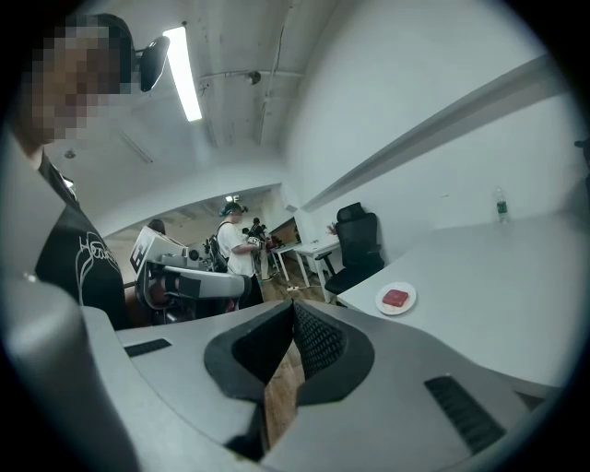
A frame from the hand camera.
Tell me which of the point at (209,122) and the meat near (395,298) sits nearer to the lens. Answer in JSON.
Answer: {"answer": "meat near (395,298)"}
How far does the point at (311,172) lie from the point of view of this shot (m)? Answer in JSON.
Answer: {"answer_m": 1.916}
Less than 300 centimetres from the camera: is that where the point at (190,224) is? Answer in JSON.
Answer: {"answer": false}
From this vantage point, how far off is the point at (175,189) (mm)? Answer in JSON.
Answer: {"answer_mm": 2063}
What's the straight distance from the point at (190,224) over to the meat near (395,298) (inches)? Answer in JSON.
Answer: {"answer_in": 223.5}
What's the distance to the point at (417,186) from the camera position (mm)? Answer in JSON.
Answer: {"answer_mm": 835}
